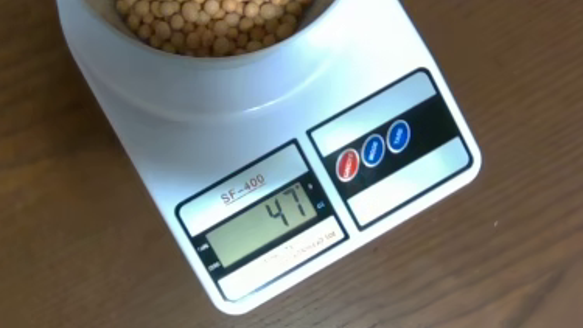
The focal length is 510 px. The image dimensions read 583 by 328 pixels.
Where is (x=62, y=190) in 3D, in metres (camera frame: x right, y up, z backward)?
(-0.118, -0.013, -0.249)

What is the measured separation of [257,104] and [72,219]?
0.368ft

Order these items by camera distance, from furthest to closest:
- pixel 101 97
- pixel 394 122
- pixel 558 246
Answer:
1. pixel 558 246
2. pixel 394 122
3. pixel 101 97

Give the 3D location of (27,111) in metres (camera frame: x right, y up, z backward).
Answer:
(-0.138, 0.028, -0.252)

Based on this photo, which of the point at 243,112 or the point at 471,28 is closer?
the point at 243,112

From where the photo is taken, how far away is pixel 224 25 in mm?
220

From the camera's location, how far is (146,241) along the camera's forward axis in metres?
0.251

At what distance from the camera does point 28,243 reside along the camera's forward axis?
0.798 ft

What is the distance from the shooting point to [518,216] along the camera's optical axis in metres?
0.278

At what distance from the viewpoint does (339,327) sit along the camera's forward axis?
0.845 ft

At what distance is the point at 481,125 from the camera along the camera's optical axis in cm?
28.2

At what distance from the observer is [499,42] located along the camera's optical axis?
0.950 feet

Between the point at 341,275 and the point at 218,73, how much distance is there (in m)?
0.120

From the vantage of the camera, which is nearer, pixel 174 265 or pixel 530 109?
pixel 174 265

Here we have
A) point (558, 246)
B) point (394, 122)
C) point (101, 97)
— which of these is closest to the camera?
point (101, 97)

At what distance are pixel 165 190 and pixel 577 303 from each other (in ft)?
0.724

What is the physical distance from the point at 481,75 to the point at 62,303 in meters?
0.250

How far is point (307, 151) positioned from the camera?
9.73 inches

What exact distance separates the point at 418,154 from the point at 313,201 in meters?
0.057

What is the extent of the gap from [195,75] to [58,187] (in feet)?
0.324

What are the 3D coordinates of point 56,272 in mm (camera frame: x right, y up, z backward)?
(-120, -55, -243)

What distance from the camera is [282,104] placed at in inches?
9.65
